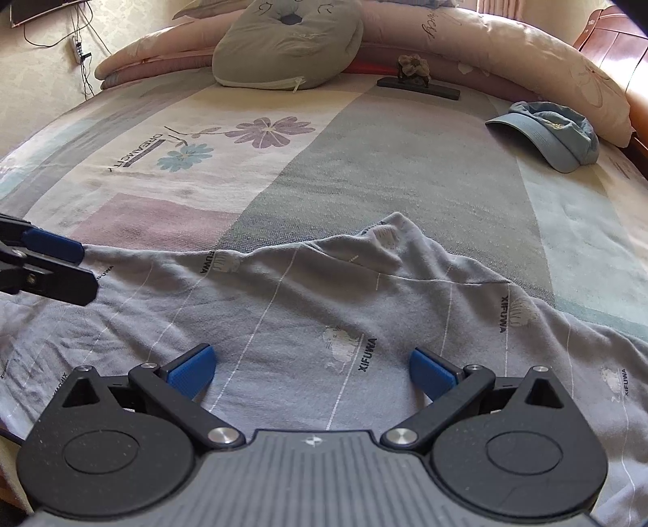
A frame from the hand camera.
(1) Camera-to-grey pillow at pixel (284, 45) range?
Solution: 43.7 cm
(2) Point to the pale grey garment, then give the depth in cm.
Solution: (324, 308), 16.0 cm
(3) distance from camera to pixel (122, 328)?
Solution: 15.4 cm
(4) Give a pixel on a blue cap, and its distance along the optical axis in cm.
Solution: (555, 134), 30.0 cm
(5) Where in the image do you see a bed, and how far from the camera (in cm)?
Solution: (405, 170), 26.3 cm
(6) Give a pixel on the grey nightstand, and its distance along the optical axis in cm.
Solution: no grey nightstand in this image
